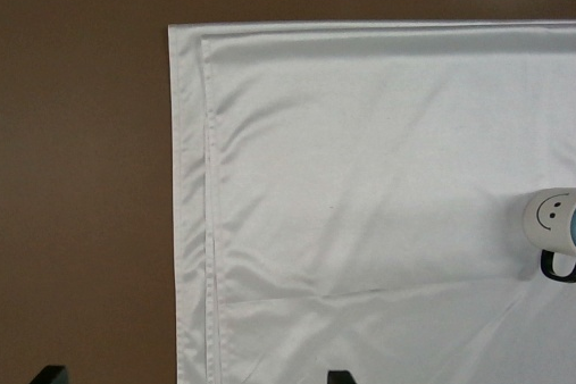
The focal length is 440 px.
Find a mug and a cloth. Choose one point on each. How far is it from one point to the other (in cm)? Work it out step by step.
Mug: at (554, 216), depth ≈ 54.8 cm
Cloth: at (360, 163), depth ≈ 59.5 cm
Offset in the image plane ≈ 24.2 cm
Depth offset = 59.5 − 54.8 = 4.7 cm
Straight-line distance = √(offset in the image plane² + depth offset²) = √(24.2² + 4.7²) = 24.7 cm
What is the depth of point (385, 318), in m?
0.616
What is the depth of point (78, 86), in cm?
57.6
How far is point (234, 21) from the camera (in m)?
0.573
